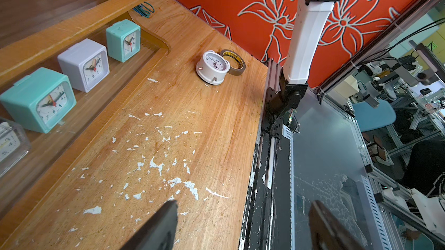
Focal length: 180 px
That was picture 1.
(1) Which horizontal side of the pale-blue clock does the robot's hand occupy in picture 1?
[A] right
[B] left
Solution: A
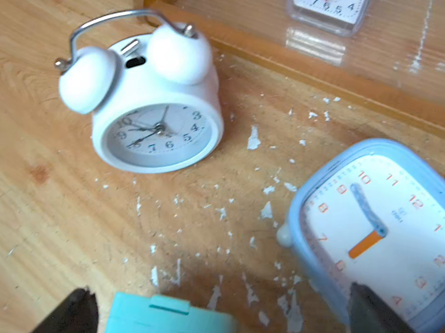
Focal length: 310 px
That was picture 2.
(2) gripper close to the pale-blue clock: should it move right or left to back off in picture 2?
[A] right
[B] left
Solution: B
